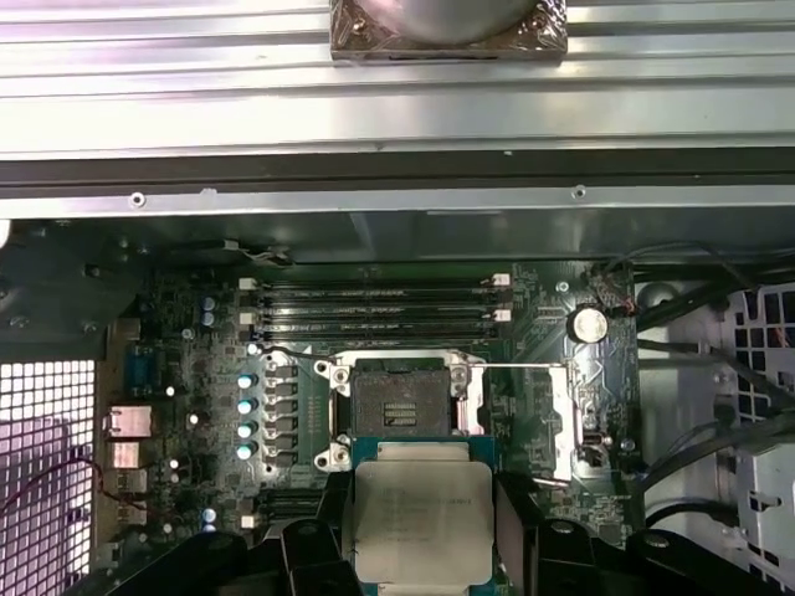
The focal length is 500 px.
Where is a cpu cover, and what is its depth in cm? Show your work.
Pixel: (370, 30)
Edges: (332, 29), (565, 29)
Size in the image = 565 - 332 = 233 px
Real size ≈ 15.5 cm
Distance from the camera = focal length × real size / size in the image = 500 × 15.5 / 233 = 33.3 cm
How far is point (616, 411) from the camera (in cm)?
29.2
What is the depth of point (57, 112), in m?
0.334
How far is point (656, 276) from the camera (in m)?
0.310
